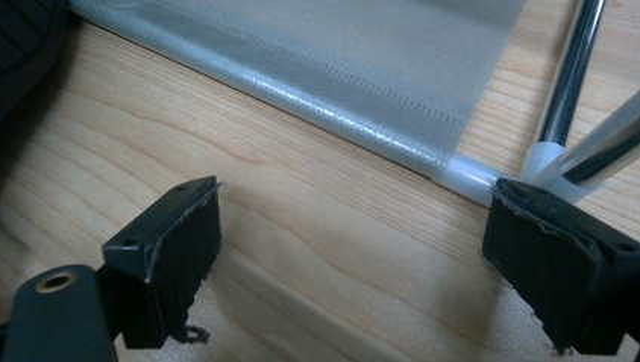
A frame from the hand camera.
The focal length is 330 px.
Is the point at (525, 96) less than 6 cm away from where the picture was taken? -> Nope.
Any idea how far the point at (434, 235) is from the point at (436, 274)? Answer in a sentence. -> The segment joining the point at (434, 235) and the point at (436, 274) has a length of 13 mm.
